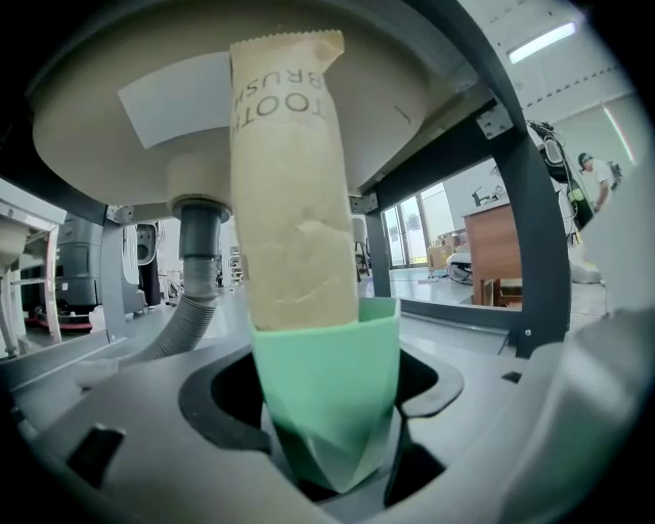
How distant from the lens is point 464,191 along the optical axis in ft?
8.262

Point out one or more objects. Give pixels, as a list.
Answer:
- green cup [325, 394]

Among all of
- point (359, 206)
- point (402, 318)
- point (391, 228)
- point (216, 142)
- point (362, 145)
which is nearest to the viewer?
point (216, 142)

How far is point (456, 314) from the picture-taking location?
0.208 m

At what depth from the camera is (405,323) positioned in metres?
0.257

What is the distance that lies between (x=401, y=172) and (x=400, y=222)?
5.146 metres

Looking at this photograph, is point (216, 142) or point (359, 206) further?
point (359, 206)

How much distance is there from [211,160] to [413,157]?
33.4 centimetres

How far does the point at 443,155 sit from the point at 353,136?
0.646 ft

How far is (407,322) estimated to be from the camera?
258mm

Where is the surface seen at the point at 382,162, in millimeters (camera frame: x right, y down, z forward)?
(71, -130, 174)

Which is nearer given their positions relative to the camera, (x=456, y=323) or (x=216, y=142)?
(x=216, y=142)

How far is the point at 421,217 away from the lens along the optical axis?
158.81 inches

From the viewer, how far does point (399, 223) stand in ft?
15.746

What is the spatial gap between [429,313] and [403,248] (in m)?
5.047

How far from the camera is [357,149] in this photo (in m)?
0.144

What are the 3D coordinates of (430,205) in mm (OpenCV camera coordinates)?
(2877, -1588, 3719)

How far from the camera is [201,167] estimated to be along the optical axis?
9.3cm
